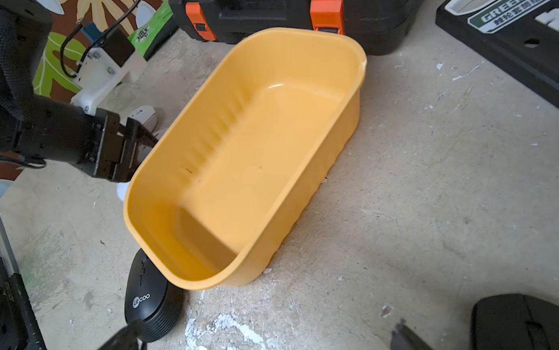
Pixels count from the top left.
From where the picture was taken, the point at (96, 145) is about 10.0 in away.
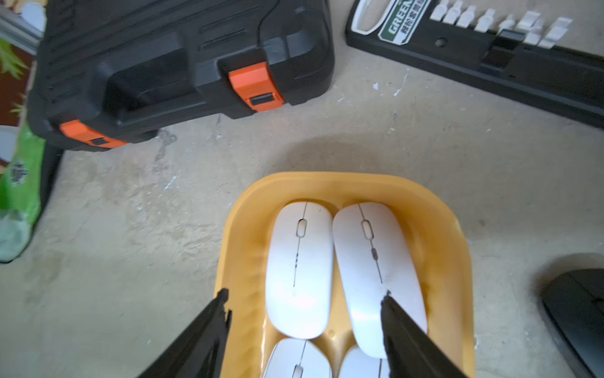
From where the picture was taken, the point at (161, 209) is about 10.6 in away.
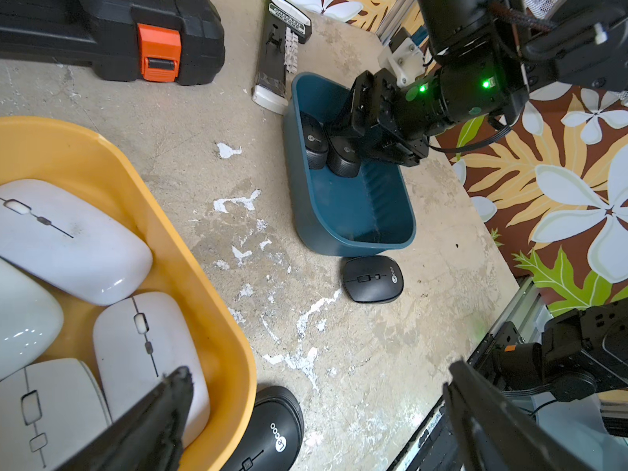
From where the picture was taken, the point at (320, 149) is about 14.3 in away.
